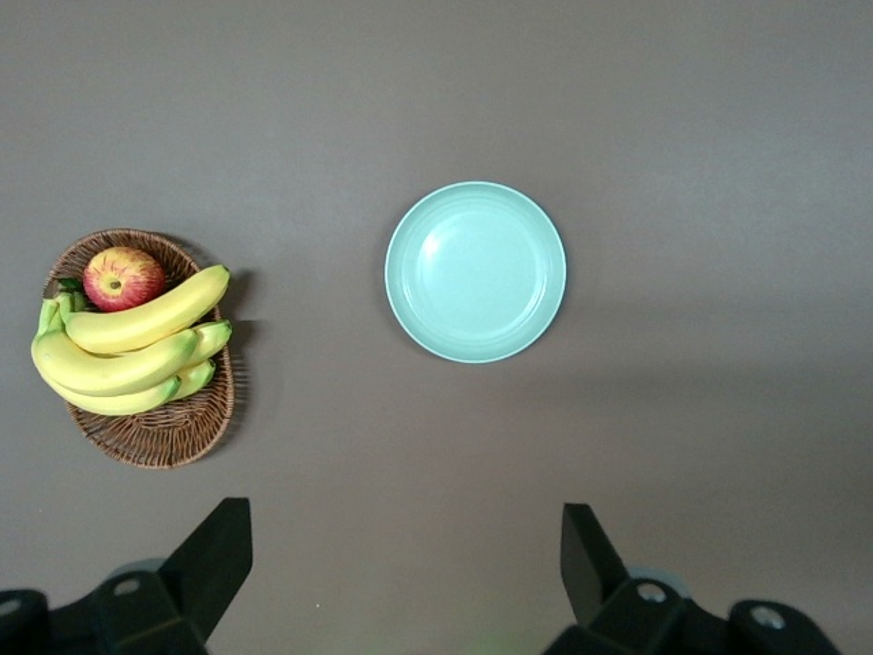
Judging by the image, how wide do you think the round shallow plate near column 474, row 265 is? Tell me briefly.
Looks like 7.8 inches.
What's the camera's distance to the round shallow plate near column 474, row 265? Tell me briefly.
It's roughly 23.6 inches from the lens.
